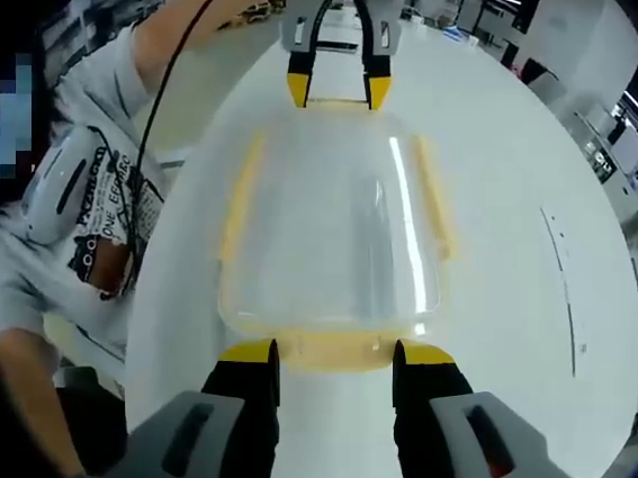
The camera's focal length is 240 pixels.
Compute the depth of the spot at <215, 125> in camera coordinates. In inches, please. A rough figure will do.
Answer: The depth is 12 inches.
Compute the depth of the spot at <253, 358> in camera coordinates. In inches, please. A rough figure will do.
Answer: The depth is 3 inches.
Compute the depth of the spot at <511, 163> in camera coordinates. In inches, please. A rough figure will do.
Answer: The depth is 12 inches.
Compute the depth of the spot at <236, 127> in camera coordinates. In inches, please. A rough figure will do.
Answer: The depth is 12 inches.
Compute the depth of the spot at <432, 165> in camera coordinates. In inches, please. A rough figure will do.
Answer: The depth is 11 inches.
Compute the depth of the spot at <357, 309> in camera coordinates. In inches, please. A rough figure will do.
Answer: The depth is 7 inches.
